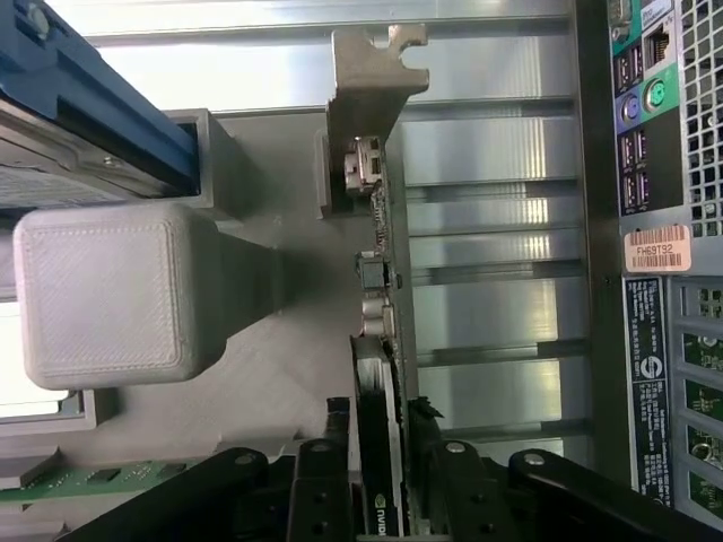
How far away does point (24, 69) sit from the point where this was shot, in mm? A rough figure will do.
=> 78
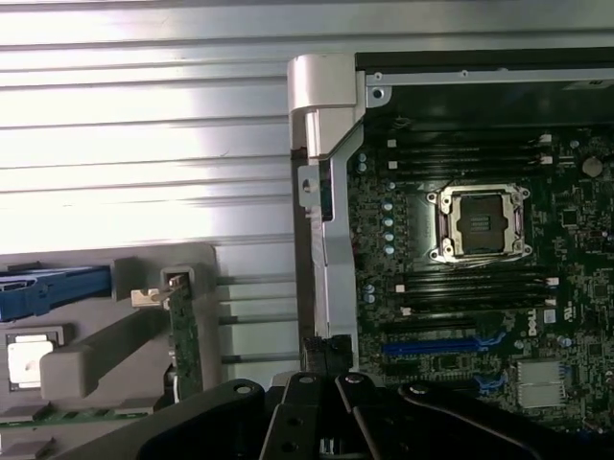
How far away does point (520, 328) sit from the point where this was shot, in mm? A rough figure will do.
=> 369
